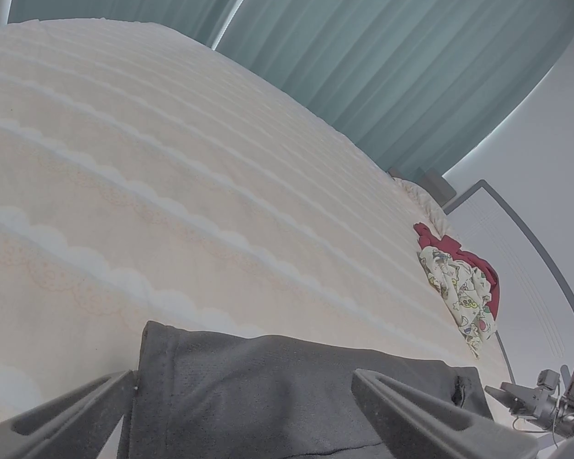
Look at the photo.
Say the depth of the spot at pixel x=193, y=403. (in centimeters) 9.1 centimeters or so.
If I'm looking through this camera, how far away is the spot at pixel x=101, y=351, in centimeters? The depth is 8.2 centimeters.
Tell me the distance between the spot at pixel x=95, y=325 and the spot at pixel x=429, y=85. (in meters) Roughly 1.878 meters in a straight line.
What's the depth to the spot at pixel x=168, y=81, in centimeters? Maybe 35.8 centimeters.
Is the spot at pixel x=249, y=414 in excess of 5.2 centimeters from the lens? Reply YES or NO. YES
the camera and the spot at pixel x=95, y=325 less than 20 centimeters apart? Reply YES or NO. YES
